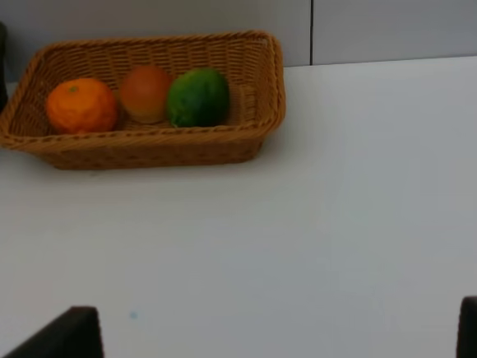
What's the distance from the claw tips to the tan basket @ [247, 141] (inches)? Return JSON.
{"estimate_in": 15.4}
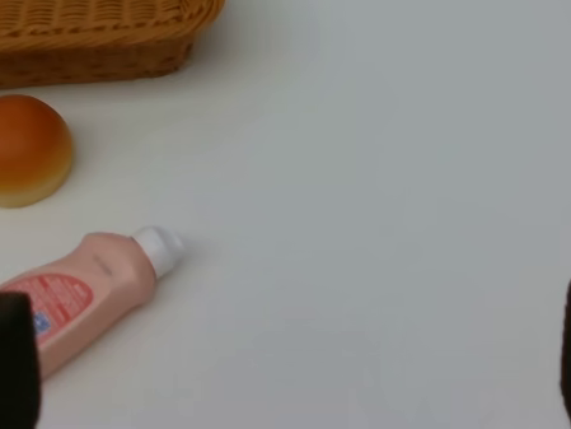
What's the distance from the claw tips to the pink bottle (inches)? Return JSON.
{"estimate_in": 11.6}
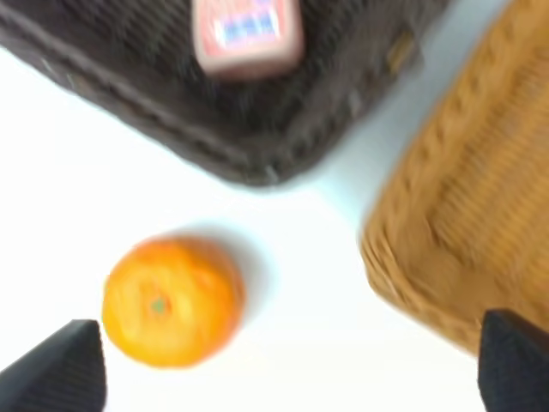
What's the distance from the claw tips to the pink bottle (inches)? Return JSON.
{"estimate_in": 6.4}
